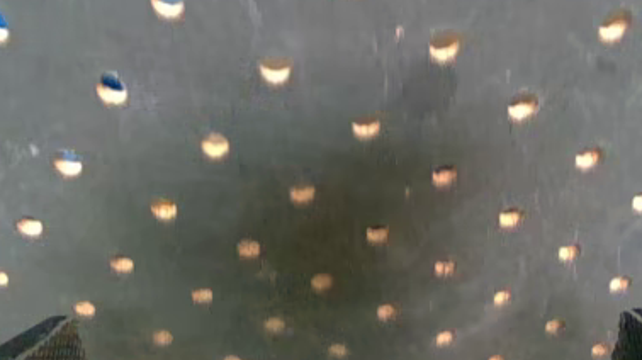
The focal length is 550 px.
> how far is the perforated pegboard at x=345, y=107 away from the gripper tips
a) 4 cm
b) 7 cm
a) 4 cm
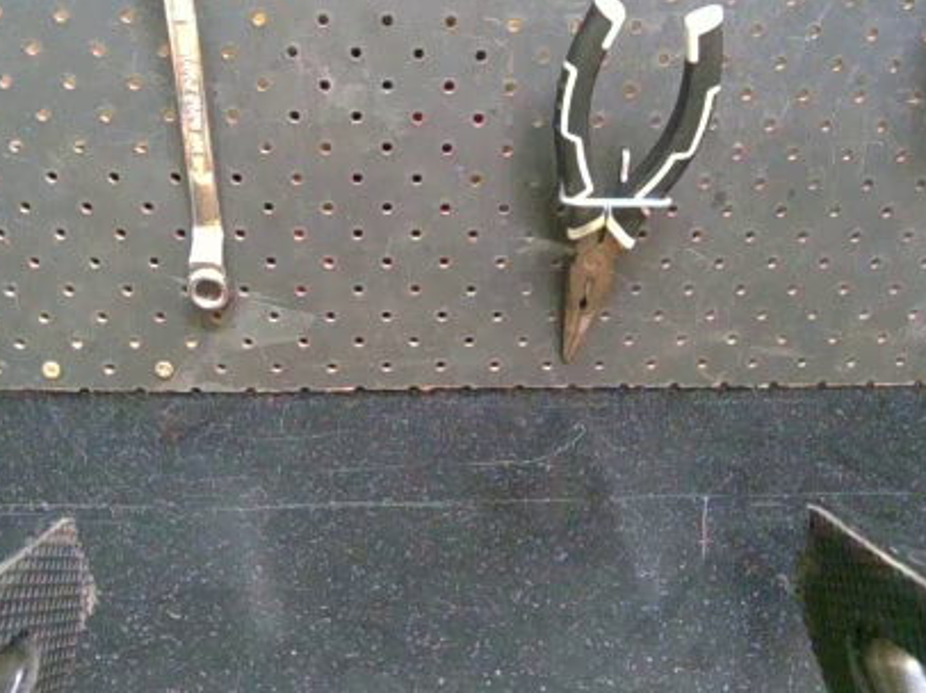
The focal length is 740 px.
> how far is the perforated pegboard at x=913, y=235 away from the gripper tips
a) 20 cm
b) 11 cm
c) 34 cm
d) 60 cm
c) 34 cm
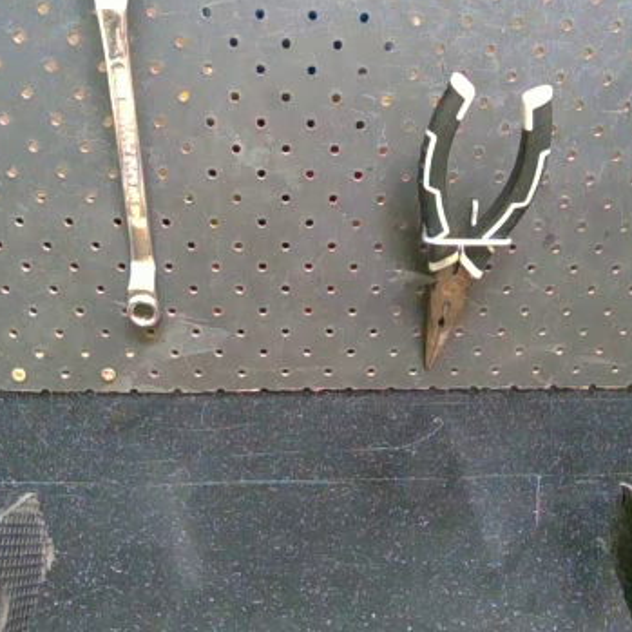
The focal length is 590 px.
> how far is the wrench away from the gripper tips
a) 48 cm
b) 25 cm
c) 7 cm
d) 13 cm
b) 25 cm
